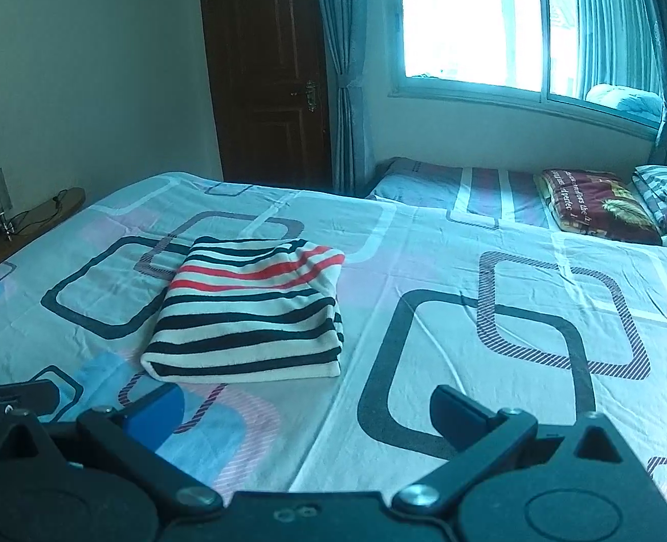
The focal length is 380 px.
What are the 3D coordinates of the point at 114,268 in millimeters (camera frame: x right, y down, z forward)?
(-390, -11, 602)

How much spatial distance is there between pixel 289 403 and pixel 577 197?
1469 mm

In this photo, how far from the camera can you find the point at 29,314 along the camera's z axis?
49.6cm

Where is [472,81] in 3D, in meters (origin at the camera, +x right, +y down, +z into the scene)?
(0.761, -1.041, 1.798)

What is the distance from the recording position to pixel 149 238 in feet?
2.260

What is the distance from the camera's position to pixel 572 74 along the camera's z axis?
2121mm

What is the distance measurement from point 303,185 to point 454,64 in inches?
47.38

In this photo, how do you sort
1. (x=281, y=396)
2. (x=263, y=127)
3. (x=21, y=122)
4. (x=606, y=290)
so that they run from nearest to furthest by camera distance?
1. (x=281, y=396)
2. (x=606, y=290)
3. (x=21, y=122)
4. (x=263, y=127)

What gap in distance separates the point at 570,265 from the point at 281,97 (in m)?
2.049

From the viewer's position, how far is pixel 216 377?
0.382 meters

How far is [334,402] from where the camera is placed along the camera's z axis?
35.3cm

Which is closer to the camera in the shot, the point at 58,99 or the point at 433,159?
the point at 58,99

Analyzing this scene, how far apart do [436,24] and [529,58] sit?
548 mm

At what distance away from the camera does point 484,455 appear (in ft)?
0.225

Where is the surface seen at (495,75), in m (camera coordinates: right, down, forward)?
(0.926, -1.121, 1.818)

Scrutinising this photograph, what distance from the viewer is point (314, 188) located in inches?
93.34

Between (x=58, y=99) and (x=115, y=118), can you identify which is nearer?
(x=58, y=99)

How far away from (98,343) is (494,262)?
1.952 feet

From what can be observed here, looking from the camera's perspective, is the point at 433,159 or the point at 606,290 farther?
the point at 433,159

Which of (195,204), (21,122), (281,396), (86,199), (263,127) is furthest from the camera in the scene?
(263,127)

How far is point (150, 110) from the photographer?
6.480ft

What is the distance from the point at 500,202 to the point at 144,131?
1.988 m

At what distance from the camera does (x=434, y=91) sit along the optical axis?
187.8 cm
